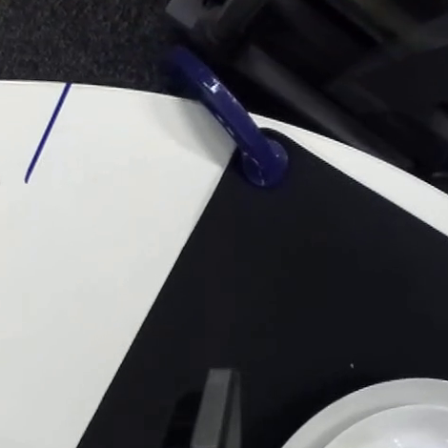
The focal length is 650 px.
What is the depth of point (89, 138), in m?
0.401
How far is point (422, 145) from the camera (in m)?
1.112
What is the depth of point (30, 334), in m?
0.422
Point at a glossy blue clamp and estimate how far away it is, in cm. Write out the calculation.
Position in the image: (225, 112)
Edge pixels: (167, 58), (281, 180)
Size in the image = sqrt((281 - 167)^2 + (180 - 58)^2) = 167 px
Actual size ≈ 10.1 cm
Depth = focal length * actual size / size in the image = 650 * 10.1 / 167 = 39.3 cm
